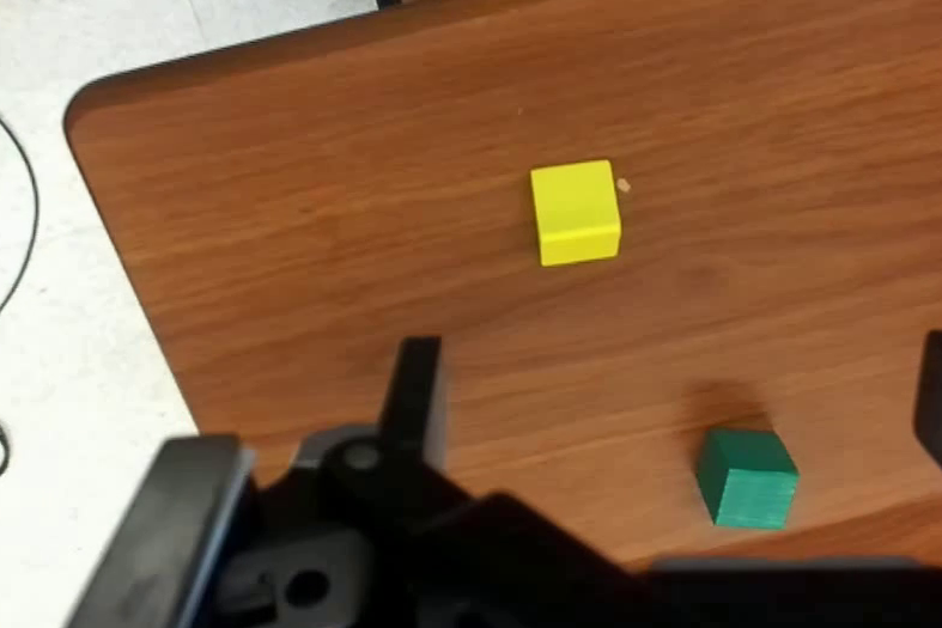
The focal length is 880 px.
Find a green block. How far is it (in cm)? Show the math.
Position in the image: (747, 473)
Endpoints: (696, 475), (797, 482)
Span in the image = sqrt((797 - 696)**2 + (482 - 475)**2) = 101 px
Real span ~ 4.3 cm
Depth = focal length * real span / span in the image = 880 * 4.3 / 101 = 37.5 cm
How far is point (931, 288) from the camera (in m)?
0.368
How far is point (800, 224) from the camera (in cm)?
35.2
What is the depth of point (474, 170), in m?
0.337
